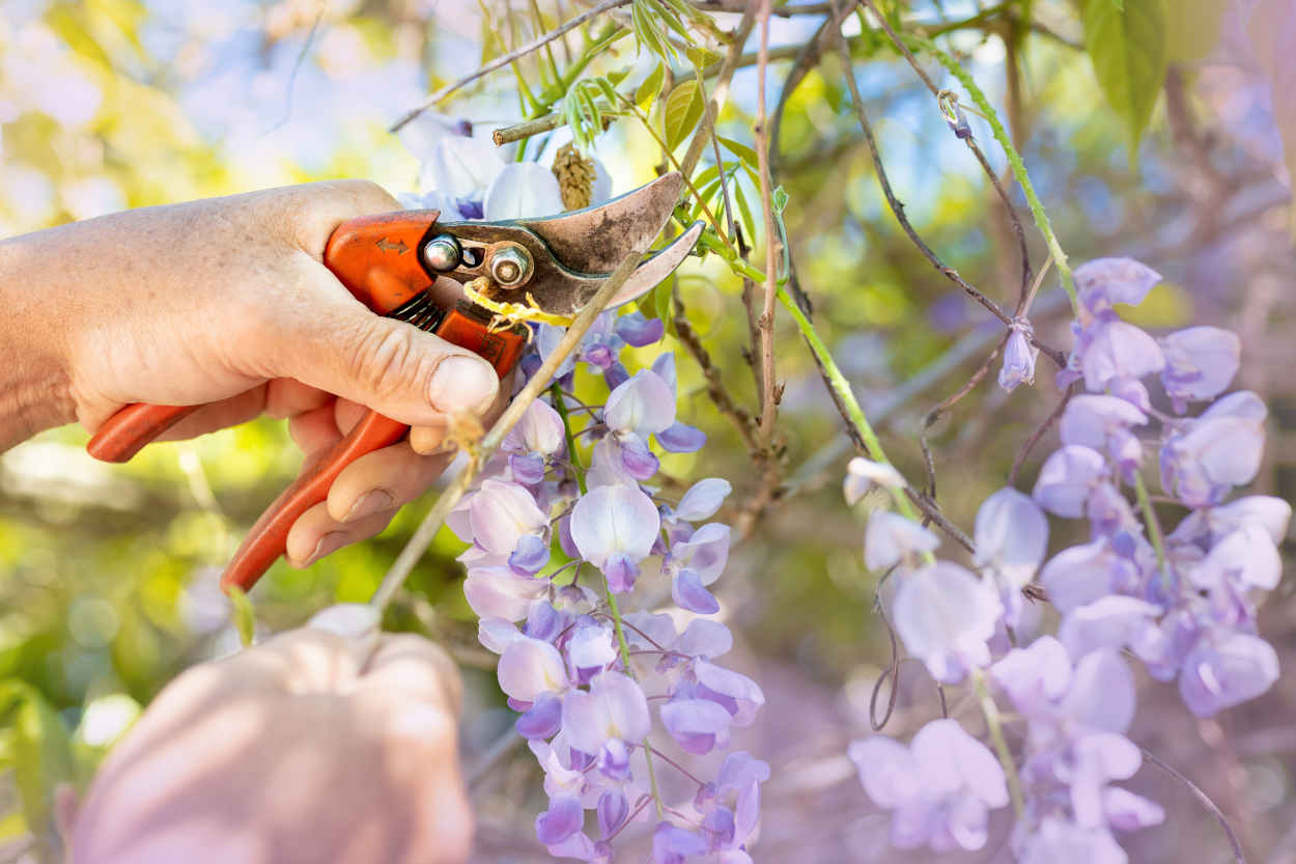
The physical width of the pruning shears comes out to 65 millimeters.
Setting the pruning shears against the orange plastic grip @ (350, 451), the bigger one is the pruning shears.
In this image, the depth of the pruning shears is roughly 417 millimeters.
